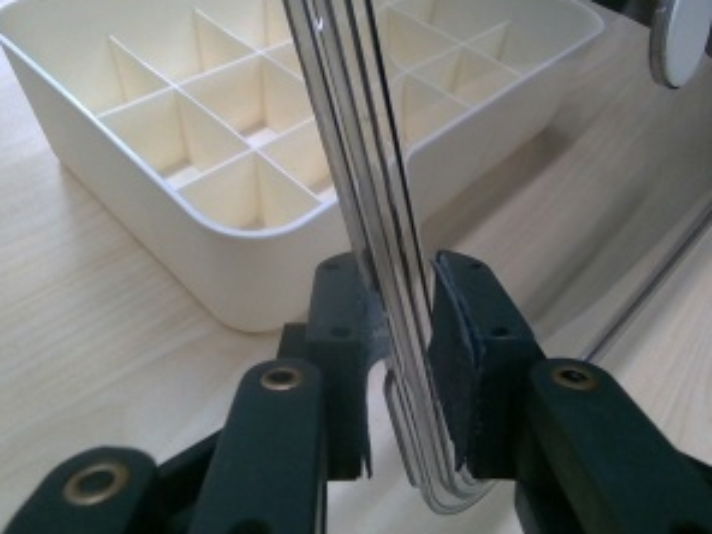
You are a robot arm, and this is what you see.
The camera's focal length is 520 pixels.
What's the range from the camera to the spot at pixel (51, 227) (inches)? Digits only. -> 10
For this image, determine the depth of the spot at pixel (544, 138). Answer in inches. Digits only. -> 14
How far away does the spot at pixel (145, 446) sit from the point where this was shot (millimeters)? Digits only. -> 202
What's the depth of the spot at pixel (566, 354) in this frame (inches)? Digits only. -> 10
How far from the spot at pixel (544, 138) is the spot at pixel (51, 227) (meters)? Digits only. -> 0.31
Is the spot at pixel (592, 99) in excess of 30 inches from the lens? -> no
